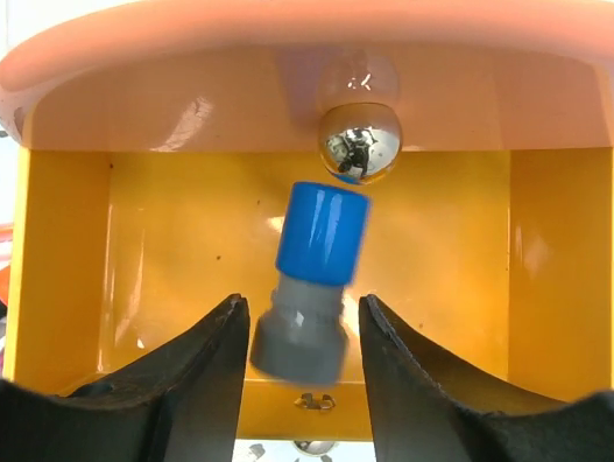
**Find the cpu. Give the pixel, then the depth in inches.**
I don't see any cpu in this image.

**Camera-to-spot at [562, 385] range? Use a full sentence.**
The distance between the lens and the spot at [562, 385] is 7.5 inches.

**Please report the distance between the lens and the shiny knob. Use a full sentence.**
Looking through the camera, the shiny knob is about 4.8 inches away.

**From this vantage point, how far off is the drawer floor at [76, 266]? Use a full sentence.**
In camera coordinates, the drawer floor at [76, 266] has a depth of 7.6 inches.

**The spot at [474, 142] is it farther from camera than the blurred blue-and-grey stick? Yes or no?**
Yes.

